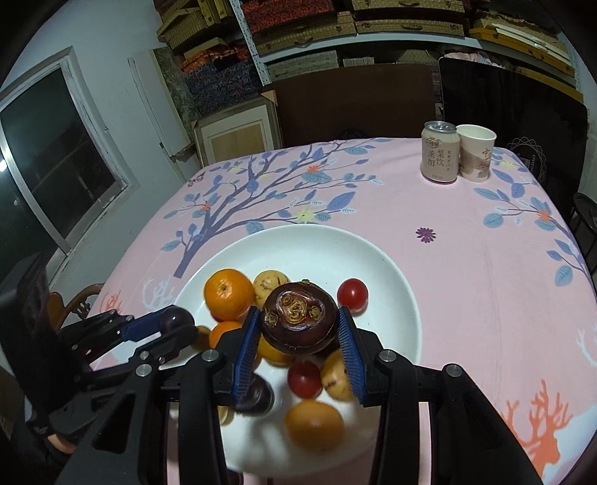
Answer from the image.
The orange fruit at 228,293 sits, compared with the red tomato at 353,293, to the left in the photo.
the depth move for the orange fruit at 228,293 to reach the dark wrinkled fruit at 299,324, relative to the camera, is closer
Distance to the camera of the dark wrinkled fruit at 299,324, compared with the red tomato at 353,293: closer.
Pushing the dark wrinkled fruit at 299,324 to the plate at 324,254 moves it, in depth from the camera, farther
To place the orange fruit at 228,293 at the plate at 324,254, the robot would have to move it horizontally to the right in the image.
